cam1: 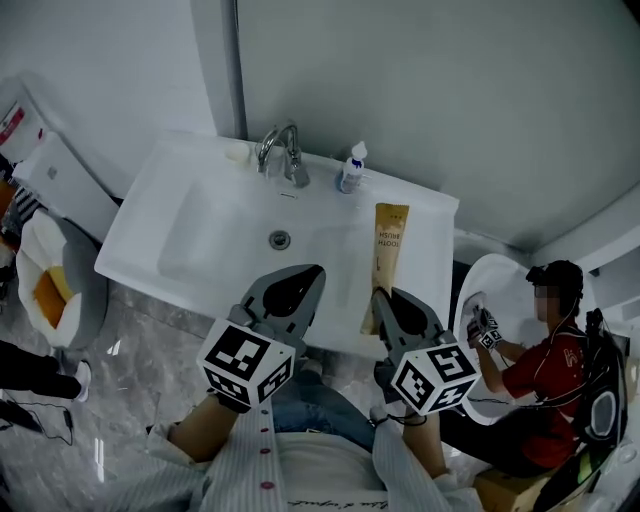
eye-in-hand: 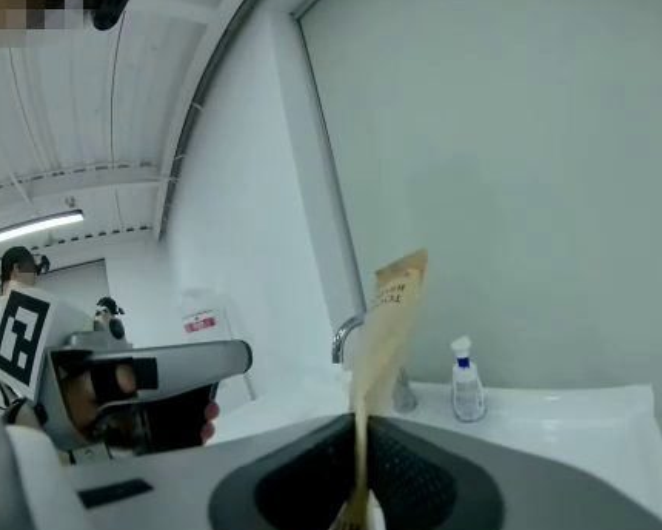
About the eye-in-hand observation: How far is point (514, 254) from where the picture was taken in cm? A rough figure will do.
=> It's about 43 cm away.
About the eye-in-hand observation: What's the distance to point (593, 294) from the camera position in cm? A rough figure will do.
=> Approximately 30 cm.
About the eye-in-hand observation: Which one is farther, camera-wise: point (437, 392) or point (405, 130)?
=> Point (405, 130).
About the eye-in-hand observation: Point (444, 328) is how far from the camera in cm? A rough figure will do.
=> The depth is 58 cm.
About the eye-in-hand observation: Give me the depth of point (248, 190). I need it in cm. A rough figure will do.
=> Approximately 100 cm.
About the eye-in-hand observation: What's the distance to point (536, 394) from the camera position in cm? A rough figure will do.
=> Roughly 28 cm.
